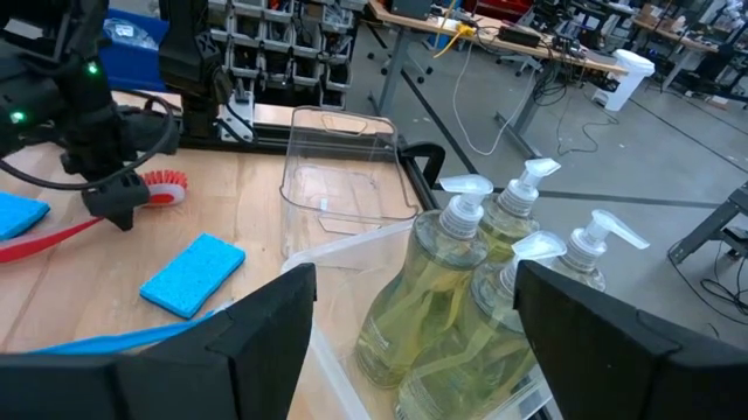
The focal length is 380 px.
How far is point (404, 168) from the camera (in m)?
0.728
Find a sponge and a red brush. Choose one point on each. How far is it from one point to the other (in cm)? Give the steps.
Sponge: pixel (180, 287), depth: about 40.6 cm
Red brush: pixel (165, 181), depth: about 50.5 cm
Gap across the image: about 14.3 cm
Depth gap = 50.5 - 40.6 = 9.9 cm
Distance = sqrt(gap across the image^2 + depth gap^2) = sqrt(14.3^2 + 9.9^2) = 17.4 cm
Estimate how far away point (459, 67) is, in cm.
450.0
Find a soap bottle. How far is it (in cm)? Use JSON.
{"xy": [411, 314], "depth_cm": 31.0}
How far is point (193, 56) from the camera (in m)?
0.509
